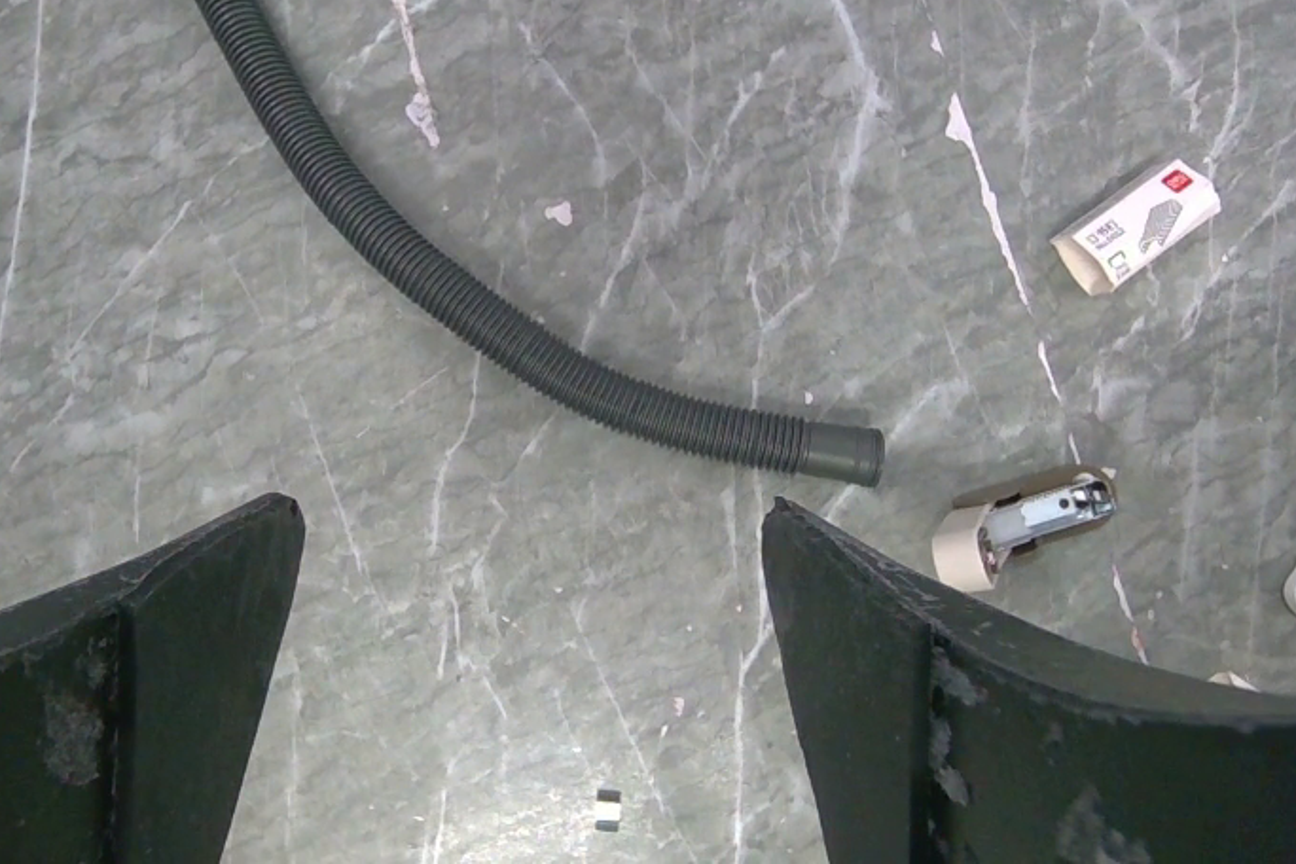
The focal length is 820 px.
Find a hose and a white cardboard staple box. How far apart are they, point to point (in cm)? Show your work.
Hose: pixel (738, 436), depth ≈ 33.6 cm
White cardboard staple box: pixel (1113, 243), depth ≈ 32.9 cm
Gap in the image plane ≈ 17.1 cm
Depth gap = 33.6 − 32.9 = 0.7 cm
Distance = √(gap in the image plane² + depth gap²) = √(17.1² + 0.7²) = 17.1 cm
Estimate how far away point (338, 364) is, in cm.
37.4
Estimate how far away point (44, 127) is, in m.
0.390
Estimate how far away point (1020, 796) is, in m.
0.065
